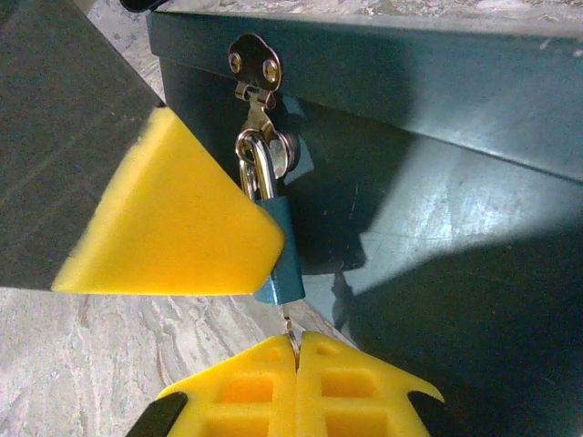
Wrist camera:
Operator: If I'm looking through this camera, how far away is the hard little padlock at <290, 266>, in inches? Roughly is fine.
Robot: 3 inches, roughly.
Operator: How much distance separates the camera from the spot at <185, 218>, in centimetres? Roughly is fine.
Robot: Approximately 6 centimetres.
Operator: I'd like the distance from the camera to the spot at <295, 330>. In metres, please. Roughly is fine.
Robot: It's roughly 0.18 metres from the lens.
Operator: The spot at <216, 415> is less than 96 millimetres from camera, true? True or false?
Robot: true
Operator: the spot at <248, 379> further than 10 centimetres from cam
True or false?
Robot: false
